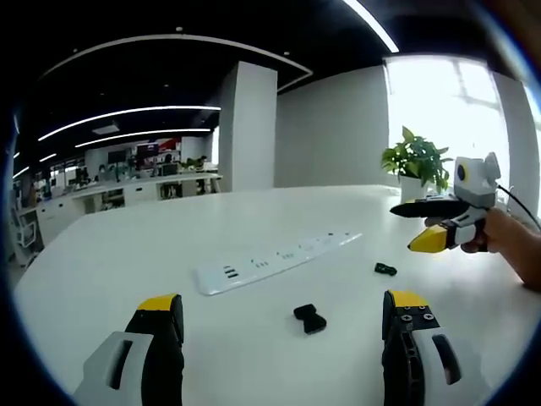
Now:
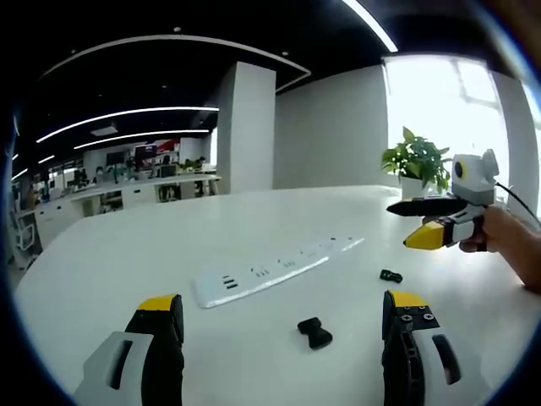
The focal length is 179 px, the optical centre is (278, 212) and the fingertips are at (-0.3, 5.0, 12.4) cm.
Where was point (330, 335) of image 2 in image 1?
[325, 320]
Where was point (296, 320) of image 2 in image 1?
[292, 307]
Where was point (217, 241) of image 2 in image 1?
[218, 235]
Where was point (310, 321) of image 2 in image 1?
[306, 308]
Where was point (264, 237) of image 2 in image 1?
[264, 231]
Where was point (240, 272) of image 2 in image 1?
[240, 263]
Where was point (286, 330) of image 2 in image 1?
[283, 315]
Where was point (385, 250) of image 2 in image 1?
[383, 245]
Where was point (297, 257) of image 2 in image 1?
[295, 250]
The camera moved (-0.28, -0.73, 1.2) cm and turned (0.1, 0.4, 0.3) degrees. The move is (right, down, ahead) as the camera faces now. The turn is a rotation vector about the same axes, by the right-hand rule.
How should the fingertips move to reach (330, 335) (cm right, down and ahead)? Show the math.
Match in image 1: (325, 320)
Lens distortion: too large to triangulate
Depth by eye ≈ 11.5 cm
Right of the camera ≈ 4.2 cm
Down from the camera ≈ 10.0 cm
From the fingertips = (right, down, depth) - fingertips = (4.2, 10.0, 11.5) - (-0.3, 5.0, 12.4) = (4.5, 5.0, -0.9) cm
Between the fingers? no
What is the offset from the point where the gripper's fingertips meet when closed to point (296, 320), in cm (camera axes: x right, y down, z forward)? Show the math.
Match in image 1: (292, 307)
Lens distortion: too large to triangulate
Depth by eye ≈ 14.0 cm
Right of the camera ≈ 1.6 cm
Down from the camera ≈ 9.8 cm
From the fingertips = (right, down, depth) - fingertips = (1.6, 9.8, 14.0) - (-0.3, 5.0, 12.4) = (1.9, 4.8, 1.6) cm
Between the fingers? no
